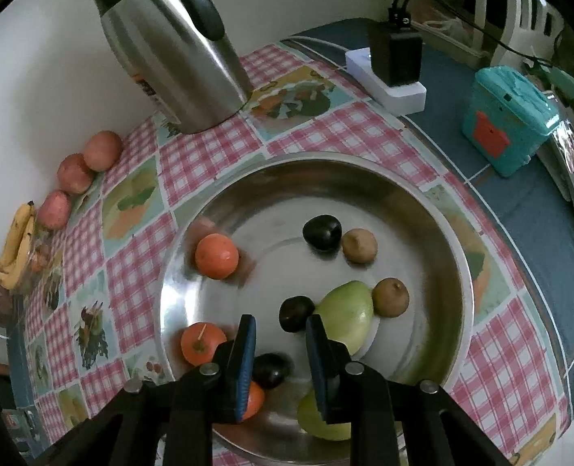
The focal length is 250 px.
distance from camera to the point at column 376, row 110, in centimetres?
23.1 centimetres.
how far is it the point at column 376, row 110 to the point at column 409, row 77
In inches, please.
2.1 inches.
